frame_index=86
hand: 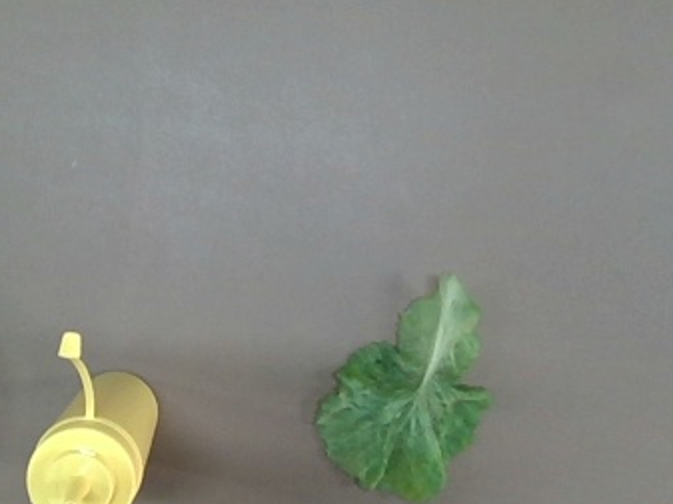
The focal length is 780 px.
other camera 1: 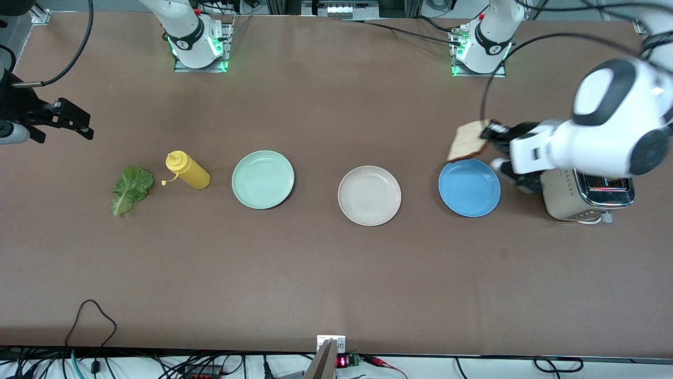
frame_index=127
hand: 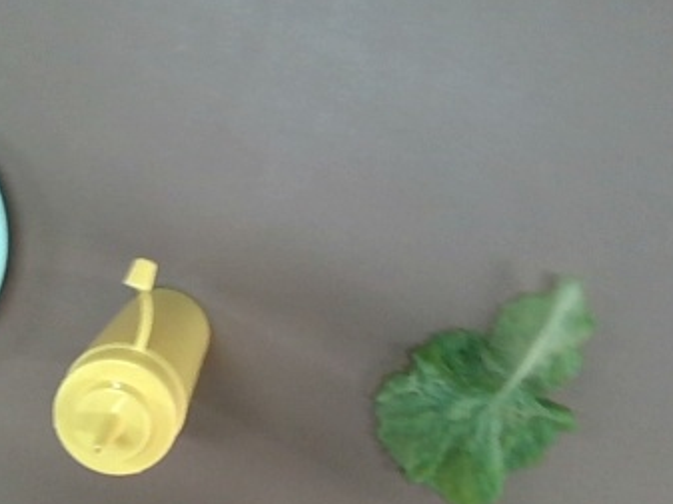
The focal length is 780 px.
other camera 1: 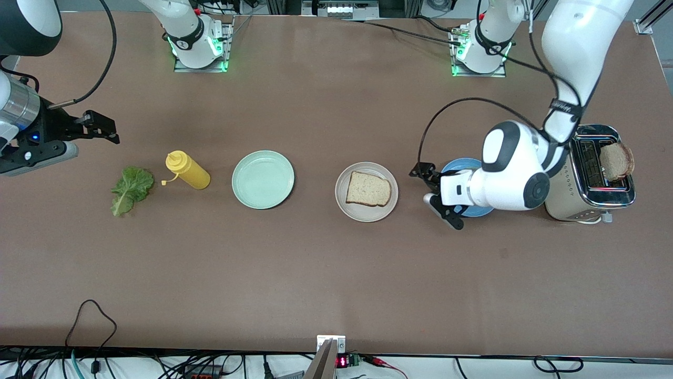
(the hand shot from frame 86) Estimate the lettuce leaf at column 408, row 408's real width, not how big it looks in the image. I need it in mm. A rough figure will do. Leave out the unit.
106
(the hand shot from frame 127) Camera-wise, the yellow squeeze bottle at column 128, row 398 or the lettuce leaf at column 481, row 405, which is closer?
yellow squeeze bottle
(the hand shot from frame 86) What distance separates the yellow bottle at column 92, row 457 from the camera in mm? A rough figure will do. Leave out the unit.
418
